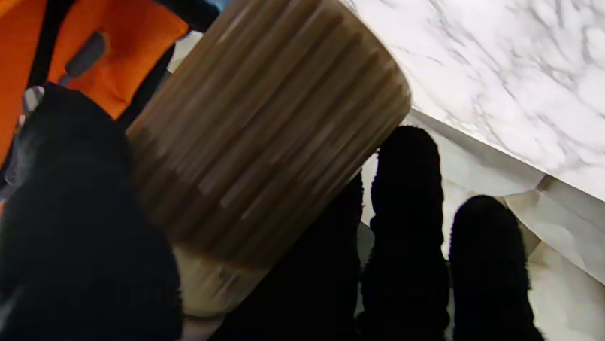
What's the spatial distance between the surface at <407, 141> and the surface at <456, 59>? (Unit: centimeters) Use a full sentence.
From the surface at <407, 141> to the surface at <456, 59> it is 23.7 centimetres.
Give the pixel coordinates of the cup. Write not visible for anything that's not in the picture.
<268, 117>
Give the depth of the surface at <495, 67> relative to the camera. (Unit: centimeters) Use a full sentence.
The range from the camera to the surface at <495, 67> is 29.5 centimetres.
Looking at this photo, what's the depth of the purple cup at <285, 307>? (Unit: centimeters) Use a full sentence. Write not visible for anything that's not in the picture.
not visible
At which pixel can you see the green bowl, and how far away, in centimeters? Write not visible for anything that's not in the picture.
not visible
